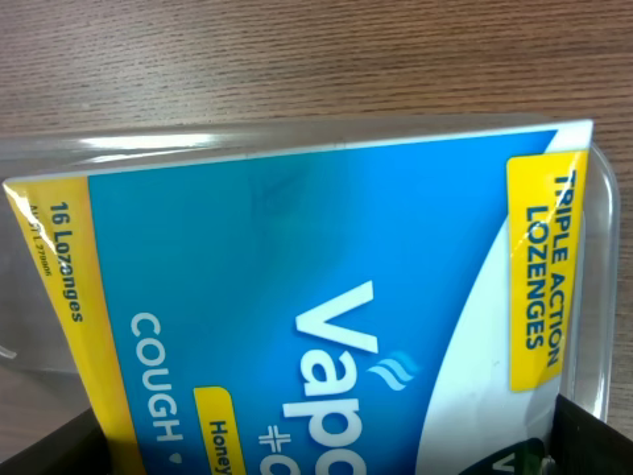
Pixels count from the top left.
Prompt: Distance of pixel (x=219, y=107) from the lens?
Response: 19.8 cm.

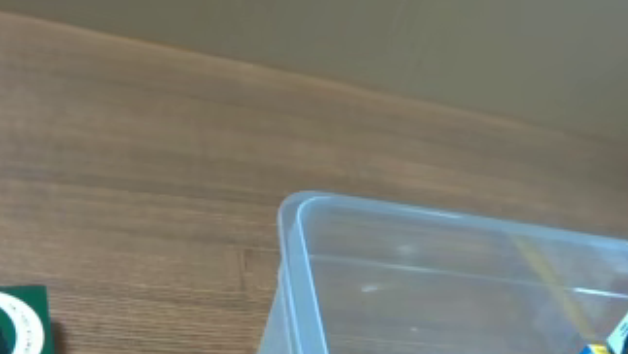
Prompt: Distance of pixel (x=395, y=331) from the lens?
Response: 34.3 cm.

